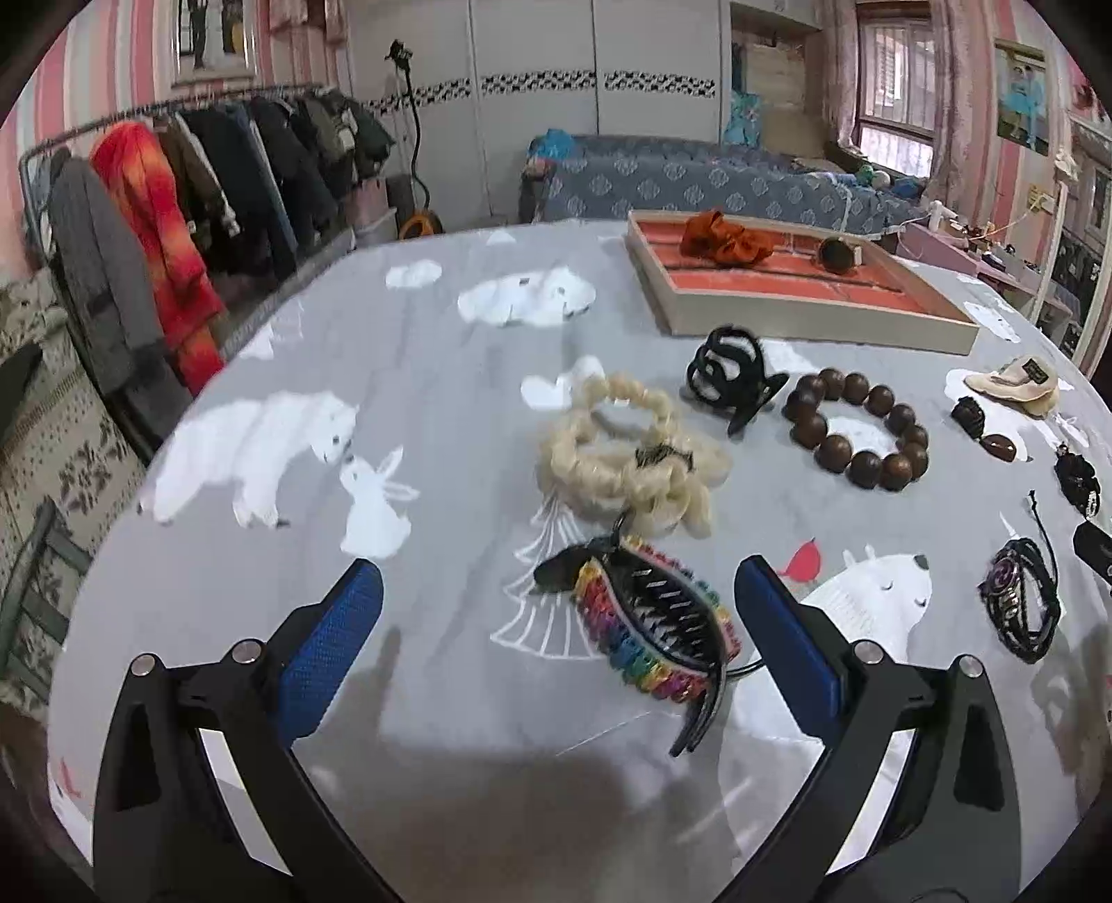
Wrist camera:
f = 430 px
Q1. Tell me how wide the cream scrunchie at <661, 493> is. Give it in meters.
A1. around 0.071 meters

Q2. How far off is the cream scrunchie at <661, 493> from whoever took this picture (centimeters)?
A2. around 16.8 centimeters

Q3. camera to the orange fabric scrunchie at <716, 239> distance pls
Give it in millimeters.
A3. around 373 millimeters

